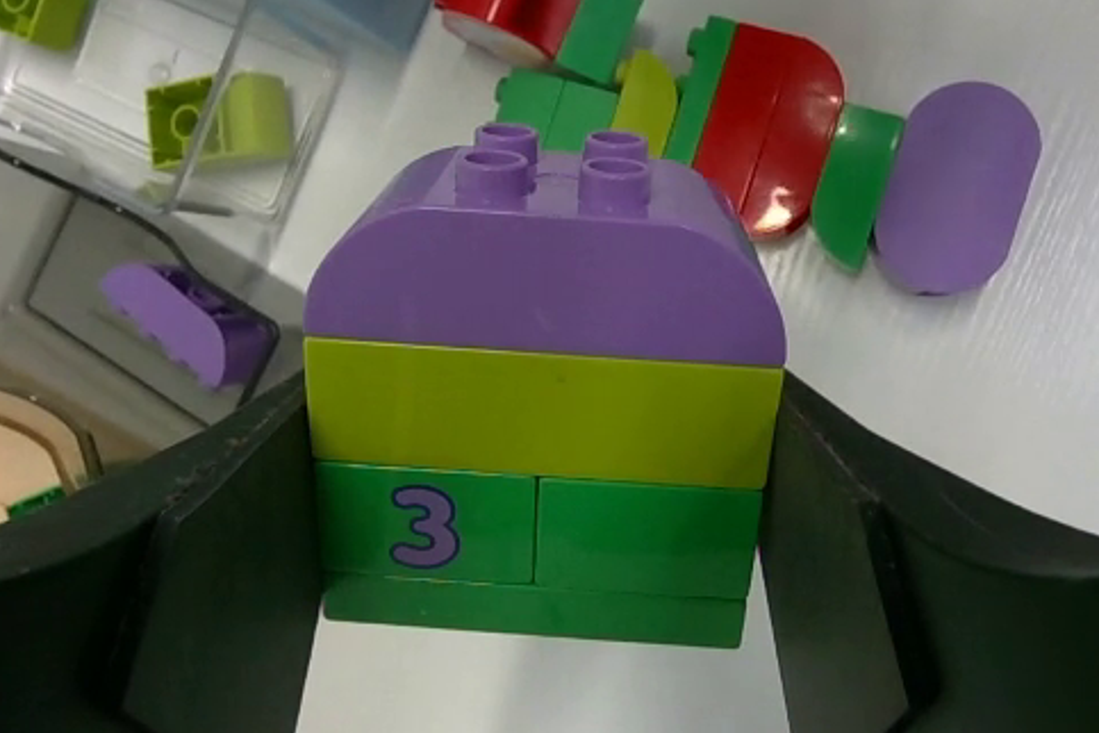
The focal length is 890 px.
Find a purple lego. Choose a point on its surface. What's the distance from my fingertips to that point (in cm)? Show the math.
Where the fingertips would meet: pixel (543, 380), depth ≈ 14.9 cm
Purple lego: pixel (501, 244), depth ≈ 11.0 cm
Ahead = object depth - fingertip depth = 11.0 - 14.9 = -3.9 cm
Right of the fingertips ≈ -0.3 cm
Down from the fingertips ≈ -2.2 cm
Distance = √(ahead² + right² + down²) = √((-3.9)² + (-0.3)² + (-2.2)²) = 4.5 cm
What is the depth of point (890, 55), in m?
0.295
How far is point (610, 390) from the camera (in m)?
0.116
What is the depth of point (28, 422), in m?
0.322
